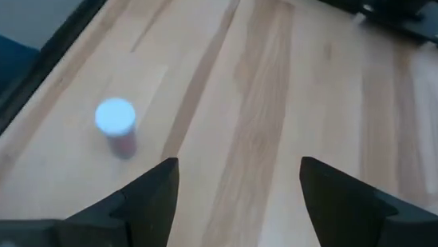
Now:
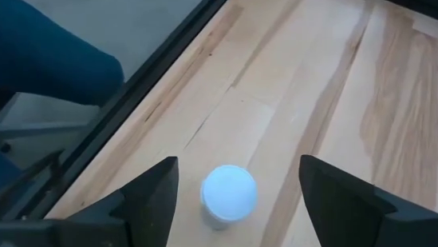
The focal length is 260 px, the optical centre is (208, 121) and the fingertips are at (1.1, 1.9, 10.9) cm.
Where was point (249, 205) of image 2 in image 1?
[130, 118]
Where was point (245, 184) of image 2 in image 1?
[126, 109]
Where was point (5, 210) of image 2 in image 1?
out of view
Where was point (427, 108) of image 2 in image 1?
[282, 56]
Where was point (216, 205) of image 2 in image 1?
[105, 125]
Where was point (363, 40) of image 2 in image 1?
[238, 8]
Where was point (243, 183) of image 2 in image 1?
[125, 108]
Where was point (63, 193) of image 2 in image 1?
out of view
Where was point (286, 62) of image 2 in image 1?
[177, 28]
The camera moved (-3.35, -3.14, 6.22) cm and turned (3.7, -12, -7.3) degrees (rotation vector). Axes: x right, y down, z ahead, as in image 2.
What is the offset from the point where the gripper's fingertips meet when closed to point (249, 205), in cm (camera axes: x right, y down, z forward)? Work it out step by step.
Same point in image 1: (130, 118)
Lens distortion: small
With the camera's turn undone = (130, 118) rotated by (-3.7, 12, 7.3) degrees = (186, 128)
Parallax in y = 128 - 205 = -77 px
Pixels from centre = 128 - 121 = 7 px
Depth = (focal length * move down - pixels from centre * move ahead) / parallax = (260 * (-3.14) - 7 * 6.22) / (-77) = (-816.4 - 43.54) / (-77) = -859.94 / (-77) = 11.2 cm
Right of the camera = (x - centre x) * depth / focal length = (249 - 208) * 11.2 / 260 = 1.8 cm
Down from the camera = (y - centre y) * depth / focal length = (205 - 121) * 11.2 / 260 = 3.6 cm
From the fingertips = (right, down, depth) - fingertips = (1.8, 3.6, 11.2) - (1.1, 1.9, 10.9) = (0.7, 1.7, 0.3) cm
Between the fingers? maybe
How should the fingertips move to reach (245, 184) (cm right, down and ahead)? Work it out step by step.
Same point in image 1: (126, 109)
Lens distortion: small
With the camera's turn undone = (126, 109) rotated by (-3.7, 12, 7.3) degrees = (184, 119)
Parallax in y = 119 - 184 = -65 px
Pixels from centre = 119 - 121 = -2 px
Depth = (focal length * move down - pixels from centre * move ahead) / parallax = (260 * (-3.14) - (-2) * 6.22) / (-65) = (-816.4 - (-12.44)) / (-65) = -803.96 / (-65) = 12.4 cm
Right of the camera = (x - centre x) * depth / focal length = (245 - 208) * 12.4 / 260 = 1.8 cm
Down from the camera = (y - centre y) * depth / focal length = (184 - 121) * 12.4 / 260 = 3.0 cm
From the fingertips = (right, down, depth) - fingertips = (1.8, 3.0, 12.4) - (1.1, 1.9, 10.9) = (0.7, 1.1, 1.5) cm
Between the fingers? maybe
